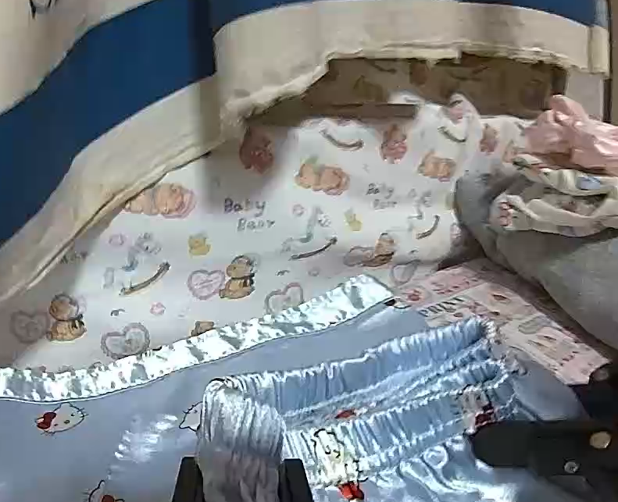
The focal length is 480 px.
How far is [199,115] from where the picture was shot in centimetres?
29.5

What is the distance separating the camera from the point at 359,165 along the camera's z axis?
1.270 feet

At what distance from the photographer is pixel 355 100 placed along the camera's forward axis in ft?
1.625

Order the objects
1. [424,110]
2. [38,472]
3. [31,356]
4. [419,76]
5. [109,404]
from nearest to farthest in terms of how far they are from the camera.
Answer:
[38,472] → [109,404] → [31,356] → [424,110] → [419,76]

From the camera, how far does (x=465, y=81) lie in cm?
57.3

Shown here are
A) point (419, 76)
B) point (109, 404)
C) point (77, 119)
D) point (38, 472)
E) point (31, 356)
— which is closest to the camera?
point (38, 472)

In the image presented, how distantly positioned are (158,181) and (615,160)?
1.081 ft

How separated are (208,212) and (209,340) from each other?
3.52 inches

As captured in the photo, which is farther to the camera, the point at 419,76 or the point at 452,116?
the point at 419,76

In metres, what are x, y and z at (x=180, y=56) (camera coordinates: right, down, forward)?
(-0.075, -0.125, 0.277)

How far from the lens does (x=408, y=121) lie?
0.404 meters

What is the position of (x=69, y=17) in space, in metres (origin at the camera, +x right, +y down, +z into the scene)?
(-0.111, -0.124, 0.200)

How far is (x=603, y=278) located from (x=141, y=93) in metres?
0.353

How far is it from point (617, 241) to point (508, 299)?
0.117 meters

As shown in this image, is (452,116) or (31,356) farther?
(452,116)

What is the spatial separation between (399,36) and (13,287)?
284 millimetres

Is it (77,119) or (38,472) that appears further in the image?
(77,119)

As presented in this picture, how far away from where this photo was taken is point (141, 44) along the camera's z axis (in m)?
0.262

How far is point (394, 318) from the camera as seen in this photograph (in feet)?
1.136

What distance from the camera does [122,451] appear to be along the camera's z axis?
221mm

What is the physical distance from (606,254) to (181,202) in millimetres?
324

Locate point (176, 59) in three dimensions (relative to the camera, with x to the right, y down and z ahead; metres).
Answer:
(-0.077, -0.122, 0.276)

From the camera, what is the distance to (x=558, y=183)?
351 millimetres
